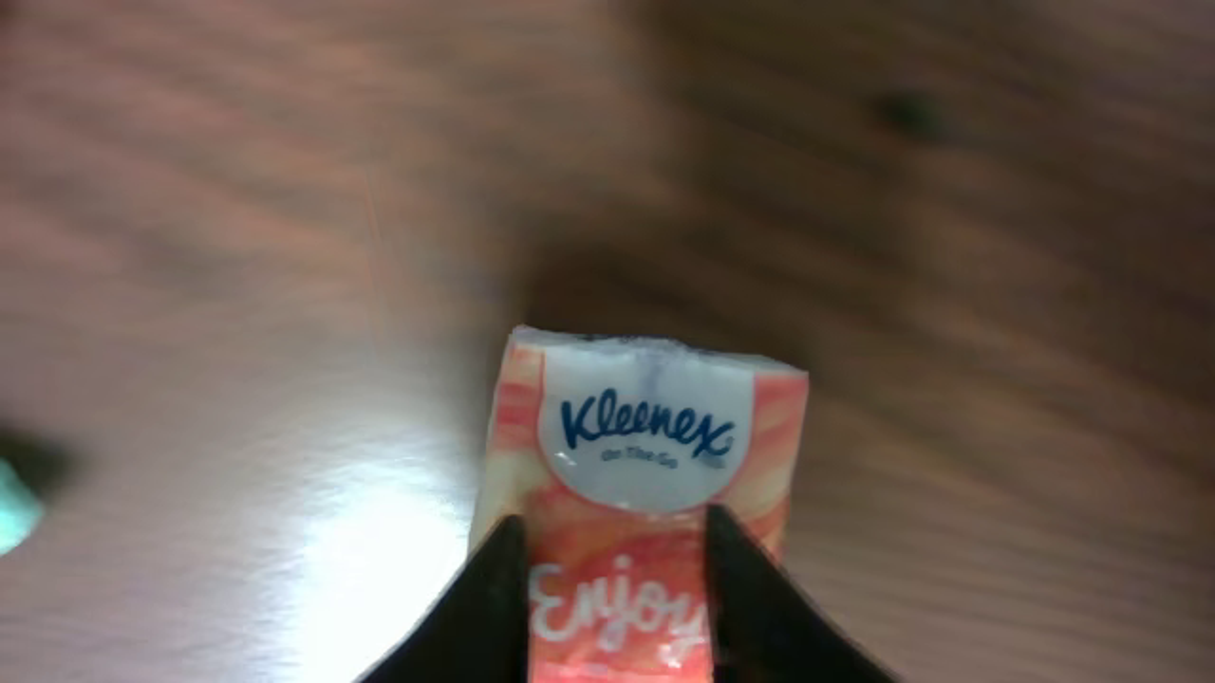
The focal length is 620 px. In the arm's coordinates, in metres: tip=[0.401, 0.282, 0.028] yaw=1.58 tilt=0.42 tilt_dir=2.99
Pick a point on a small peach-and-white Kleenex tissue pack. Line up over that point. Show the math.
Small peach-and-white Kleenex tissue pack: pixel (646, 427)
Where the gripper would land: (600, 564)
Error right in the picture ≈ 0.005 m
Error up in the picture ≈ 0.023 m
Picture right, in the arm's axes = (cos(yaw), sin(yaw)) = (cos(1.58), sin(1.58)) = (-0.009, 1.000)
Picture up, in the arm's axes = (-sin(yaw), cos(yaw)) = (-1.000, -0.009)
Move = error right * picture right + error up * picture up = 0.005 * (-0.009, 1.000) + 0.023 * (-1.000, -0.009) = (-0.023, 0.005) m
New position = tip + move = (0.401, 0.282) + (-0.023, 0.005) = (0.378, 0.287) m
Distance to move = sqrt((-0.023)^2 + 0.005^2) = 0.024 m
Lined up already (within 0.02 m)? 0.024 >= 0.02, so no
